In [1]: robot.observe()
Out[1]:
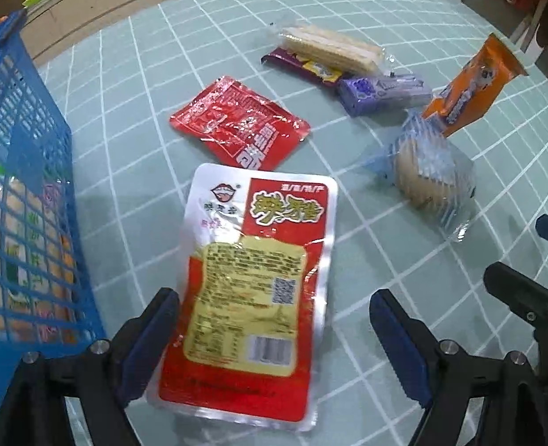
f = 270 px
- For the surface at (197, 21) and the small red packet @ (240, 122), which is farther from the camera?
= surface at (197, 21)
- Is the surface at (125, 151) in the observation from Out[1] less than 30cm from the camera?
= yes
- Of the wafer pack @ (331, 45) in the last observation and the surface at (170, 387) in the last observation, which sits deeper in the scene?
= wafer pack @ (331, 45) in the last observation
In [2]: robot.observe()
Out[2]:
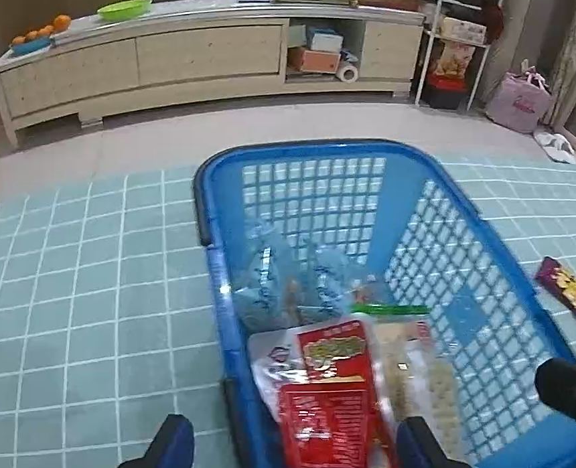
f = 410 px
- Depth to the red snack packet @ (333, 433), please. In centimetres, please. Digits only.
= 21.8
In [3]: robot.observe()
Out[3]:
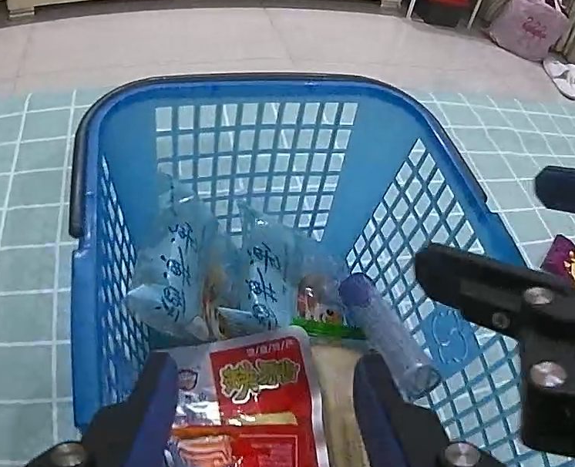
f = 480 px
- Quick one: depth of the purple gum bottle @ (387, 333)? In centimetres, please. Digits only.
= 22.9
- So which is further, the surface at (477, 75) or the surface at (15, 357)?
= surface at (477, 75)
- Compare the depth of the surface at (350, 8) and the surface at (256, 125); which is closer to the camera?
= surface at (256, 125)
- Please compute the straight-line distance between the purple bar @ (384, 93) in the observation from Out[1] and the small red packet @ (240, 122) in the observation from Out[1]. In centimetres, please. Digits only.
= 10.2
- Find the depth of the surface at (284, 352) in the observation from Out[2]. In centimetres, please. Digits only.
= 26.2
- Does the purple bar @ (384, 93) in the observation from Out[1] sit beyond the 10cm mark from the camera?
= yes
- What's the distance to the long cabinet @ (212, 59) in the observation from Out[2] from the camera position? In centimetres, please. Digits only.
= 137.4
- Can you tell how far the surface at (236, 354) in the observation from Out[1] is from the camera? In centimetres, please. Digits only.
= 11.6
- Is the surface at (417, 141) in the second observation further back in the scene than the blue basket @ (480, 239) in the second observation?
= yes
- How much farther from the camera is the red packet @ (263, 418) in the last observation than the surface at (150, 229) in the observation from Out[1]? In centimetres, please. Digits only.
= 6.7
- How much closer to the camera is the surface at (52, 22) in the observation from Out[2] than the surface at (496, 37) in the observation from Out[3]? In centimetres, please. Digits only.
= 25.2
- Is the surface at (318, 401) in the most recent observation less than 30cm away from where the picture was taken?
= yes
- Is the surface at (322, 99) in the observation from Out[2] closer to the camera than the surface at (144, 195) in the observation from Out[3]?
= no
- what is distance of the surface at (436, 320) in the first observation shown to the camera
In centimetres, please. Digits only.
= 12.2
